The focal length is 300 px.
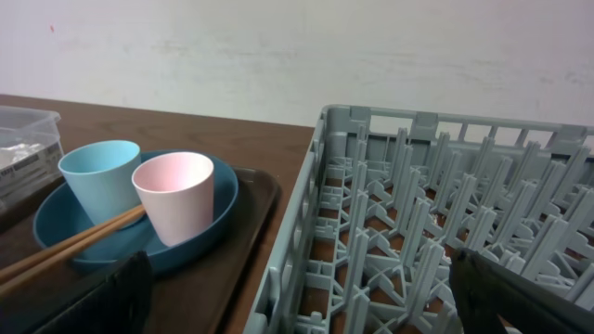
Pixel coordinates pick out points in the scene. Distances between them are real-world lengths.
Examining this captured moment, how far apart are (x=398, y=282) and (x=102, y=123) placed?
635mm

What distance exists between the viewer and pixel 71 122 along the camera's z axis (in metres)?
0.62

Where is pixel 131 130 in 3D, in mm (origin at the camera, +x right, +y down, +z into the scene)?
(-325, -71, 598)

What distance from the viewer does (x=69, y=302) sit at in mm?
63

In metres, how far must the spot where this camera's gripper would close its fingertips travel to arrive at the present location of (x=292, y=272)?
0.14

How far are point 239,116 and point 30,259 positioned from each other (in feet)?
1.54

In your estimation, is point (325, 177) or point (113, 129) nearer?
point (325, 177)

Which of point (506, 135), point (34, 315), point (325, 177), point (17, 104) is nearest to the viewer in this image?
point (34, 315)

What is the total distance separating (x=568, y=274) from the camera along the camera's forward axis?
0.29 m

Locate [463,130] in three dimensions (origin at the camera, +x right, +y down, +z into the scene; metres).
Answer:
(0.240, -0.050, 0.424)

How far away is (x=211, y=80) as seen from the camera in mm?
630

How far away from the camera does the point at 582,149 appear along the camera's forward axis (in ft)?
1.32

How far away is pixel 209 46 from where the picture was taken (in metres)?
0.60

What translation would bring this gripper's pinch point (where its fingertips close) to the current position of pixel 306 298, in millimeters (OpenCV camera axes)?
(12, 87, 182)

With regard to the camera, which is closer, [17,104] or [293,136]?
[293,136]

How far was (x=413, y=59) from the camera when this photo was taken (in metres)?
0.53

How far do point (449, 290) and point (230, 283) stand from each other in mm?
201

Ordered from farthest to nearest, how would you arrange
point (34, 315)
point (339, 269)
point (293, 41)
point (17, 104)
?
point (17, 104)
point (293, 41)
point (339, 269)
point (34, 315)

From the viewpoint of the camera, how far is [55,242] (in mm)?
284

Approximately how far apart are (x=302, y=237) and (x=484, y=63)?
46.3 cm

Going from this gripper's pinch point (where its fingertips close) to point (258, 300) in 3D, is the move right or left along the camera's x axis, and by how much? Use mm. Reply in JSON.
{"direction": "left", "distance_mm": 20}

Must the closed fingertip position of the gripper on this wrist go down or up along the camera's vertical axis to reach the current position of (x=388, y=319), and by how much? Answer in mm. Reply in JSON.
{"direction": "down", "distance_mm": 93}

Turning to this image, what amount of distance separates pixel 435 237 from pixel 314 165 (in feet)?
0.55

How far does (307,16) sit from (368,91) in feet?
0.57

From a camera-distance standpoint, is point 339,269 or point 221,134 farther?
point 221,134

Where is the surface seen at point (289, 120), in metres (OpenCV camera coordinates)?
(-0.011, -0.095, 0.632)

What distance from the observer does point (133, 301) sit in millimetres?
86
